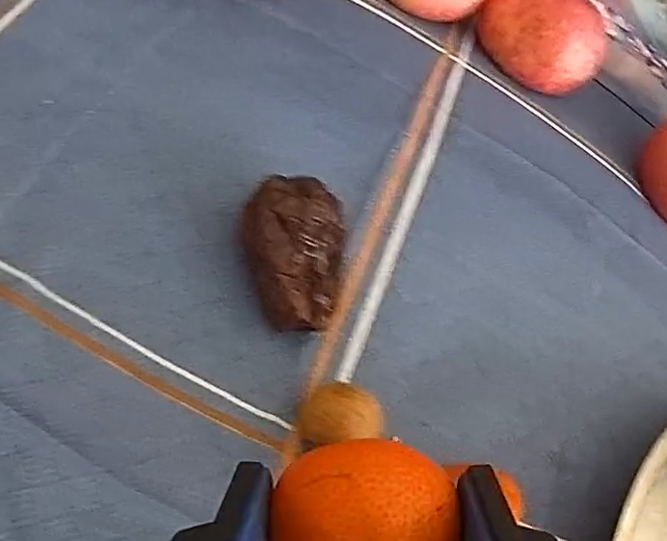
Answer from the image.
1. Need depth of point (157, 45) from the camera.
About 24.0cm.
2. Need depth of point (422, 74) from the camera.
About 29.2cm.
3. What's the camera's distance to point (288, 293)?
About 19.5cm.
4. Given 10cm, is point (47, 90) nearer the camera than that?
No.
